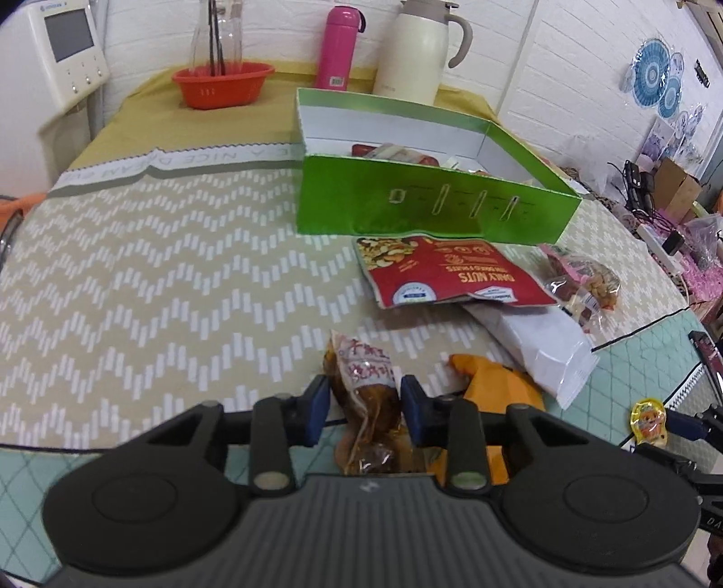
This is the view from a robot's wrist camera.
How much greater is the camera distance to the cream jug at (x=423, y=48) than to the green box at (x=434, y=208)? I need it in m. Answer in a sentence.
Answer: Behind the green box at (x=434, y=208), at a greater camera distance, sits the cream jug at (x=423, y=48), by 0.237m.
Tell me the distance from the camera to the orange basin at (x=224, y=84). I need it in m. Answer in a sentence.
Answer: The image puts the orange basin at (x=224, y=84) at a depth of 0.403m.
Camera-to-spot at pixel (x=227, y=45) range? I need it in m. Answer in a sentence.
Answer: The camera sees the spot at pixel (x=227, y=45) at a depth of 0.399m.
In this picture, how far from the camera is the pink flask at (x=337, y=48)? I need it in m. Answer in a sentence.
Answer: The distance between the camera and the pink flask at (x=337, y=48) comes out to 0.498m.
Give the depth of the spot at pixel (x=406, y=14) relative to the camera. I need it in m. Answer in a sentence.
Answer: The distance between the camera and the spot at pixel (x=406, y=14) comes out to 0.467m.
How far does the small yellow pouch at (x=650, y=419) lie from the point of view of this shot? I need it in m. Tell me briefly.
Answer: The small yellow pouch at (x=650, y=419) sits 0.197m from the camera.
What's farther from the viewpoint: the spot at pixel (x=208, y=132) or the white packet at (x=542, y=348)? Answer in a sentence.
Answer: Given the spot at pixel (x=208, y=132) and the white packet at (x=542, y=348), the farther one from the lens is the spot at pixel (x=208, y=132).
